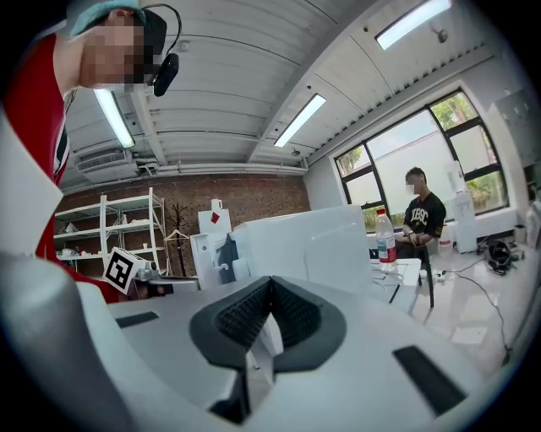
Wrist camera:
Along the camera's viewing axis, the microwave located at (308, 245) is 19.2 centimetres out.
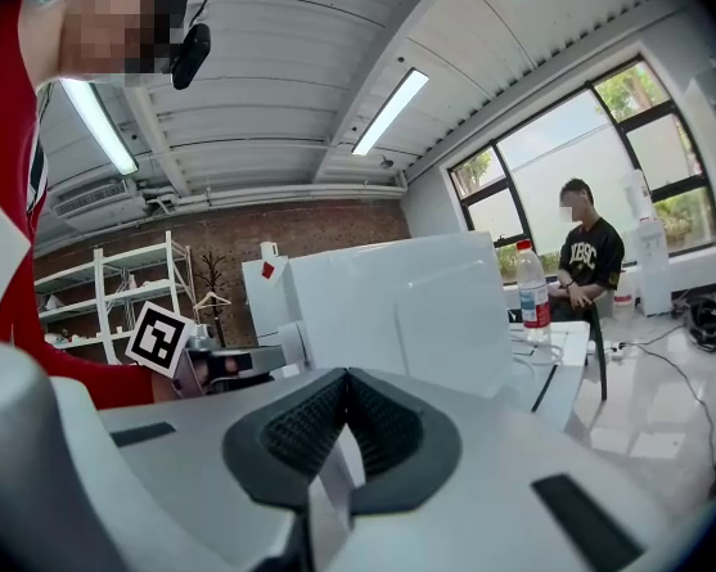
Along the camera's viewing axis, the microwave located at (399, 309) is 17.4 centimetres out.
